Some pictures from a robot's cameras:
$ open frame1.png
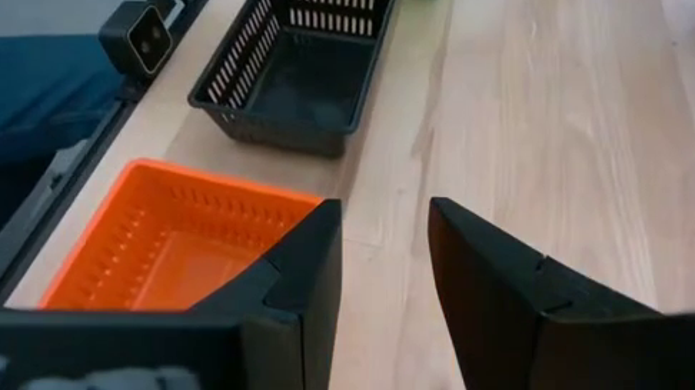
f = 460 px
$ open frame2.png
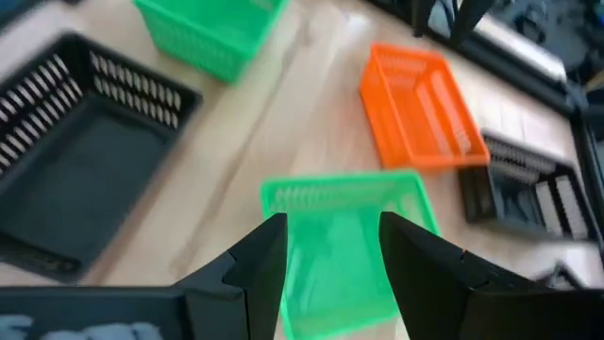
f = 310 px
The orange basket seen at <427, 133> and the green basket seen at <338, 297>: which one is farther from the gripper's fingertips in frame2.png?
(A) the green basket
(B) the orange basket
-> (B) the orange basket
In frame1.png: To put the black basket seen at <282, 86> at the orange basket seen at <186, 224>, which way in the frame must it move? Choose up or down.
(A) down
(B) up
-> (A) down
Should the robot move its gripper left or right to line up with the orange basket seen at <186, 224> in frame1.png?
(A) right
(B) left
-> (B) left
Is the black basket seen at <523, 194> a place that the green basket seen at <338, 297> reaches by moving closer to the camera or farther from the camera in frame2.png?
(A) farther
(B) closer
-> (A) farther
